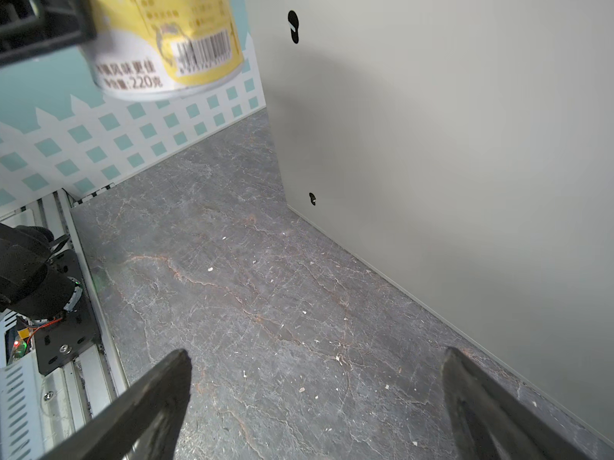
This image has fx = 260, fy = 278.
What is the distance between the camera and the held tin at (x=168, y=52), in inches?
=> The camera is 4.2 in from the held tin at (x=168, y=52).
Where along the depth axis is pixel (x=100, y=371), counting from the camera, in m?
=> Somewhere near 0.356 m.
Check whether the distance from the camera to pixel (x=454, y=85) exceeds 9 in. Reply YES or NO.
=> NO
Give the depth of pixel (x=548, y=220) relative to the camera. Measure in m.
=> 0.174 m, roughly.
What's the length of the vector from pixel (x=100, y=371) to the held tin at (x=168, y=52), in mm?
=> About 408 mm, straight-line.
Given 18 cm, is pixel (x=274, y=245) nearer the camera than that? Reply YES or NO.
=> NO
